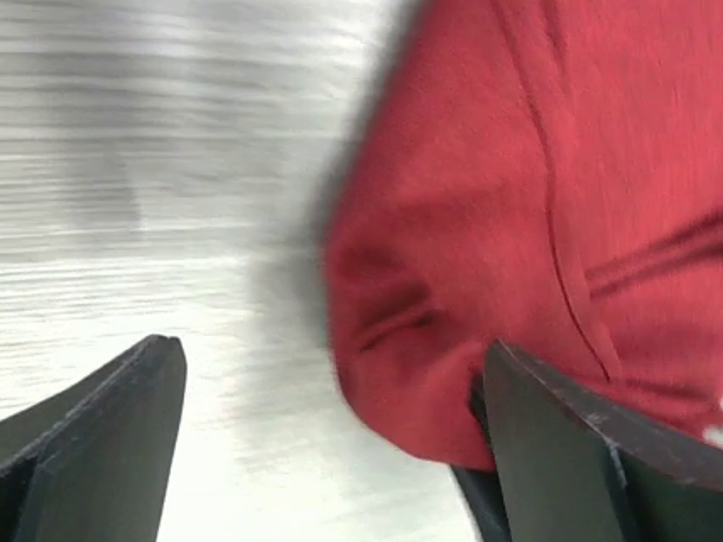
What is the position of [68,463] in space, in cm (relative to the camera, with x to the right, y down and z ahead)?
(-3.8, 2.5, 8.6)

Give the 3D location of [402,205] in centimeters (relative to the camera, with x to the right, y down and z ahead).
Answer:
(1.3, -2.0, 20.2)

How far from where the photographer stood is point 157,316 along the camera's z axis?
0.189 meters

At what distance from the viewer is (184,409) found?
8.22 inches

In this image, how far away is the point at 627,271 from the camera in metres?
0.266

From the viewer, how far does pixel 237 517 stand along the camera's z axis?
0.241m

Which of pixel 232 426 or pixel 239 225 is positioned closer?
pixel 239 225

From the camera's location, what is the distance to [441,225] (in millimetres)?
214

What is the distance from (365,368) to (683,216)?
14.7cm

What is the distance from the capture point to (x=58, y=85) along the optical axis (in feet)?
0.494

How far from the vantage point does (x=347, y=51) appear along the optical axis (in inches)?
6.95

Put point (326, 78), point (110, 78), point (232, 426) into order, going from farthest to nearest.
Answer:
point (232, 426), point (326, 78), point (110, 78)

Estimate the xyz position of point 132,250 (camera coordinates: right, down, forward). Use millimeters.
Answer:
(-62, -5, 177)

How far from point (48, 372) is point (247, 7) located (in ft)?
0.369

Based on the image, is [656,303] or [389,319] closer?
[389,319]

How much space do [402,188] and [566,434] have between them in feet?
0.379

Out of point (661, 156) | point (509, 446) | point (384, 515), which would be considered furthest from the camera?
point (384, 515)

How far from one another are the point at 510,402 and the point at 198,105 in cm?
10.4

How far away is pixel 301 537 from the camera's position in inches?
10.33

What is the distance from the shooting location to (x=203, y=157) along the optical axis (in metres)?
0.173

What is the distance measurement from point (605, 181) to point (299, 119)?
12.0 centimetres

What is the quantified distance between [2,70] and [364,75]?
0.089 metres

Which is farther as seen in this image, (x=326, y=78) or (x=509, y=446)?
(x=326, y=78)
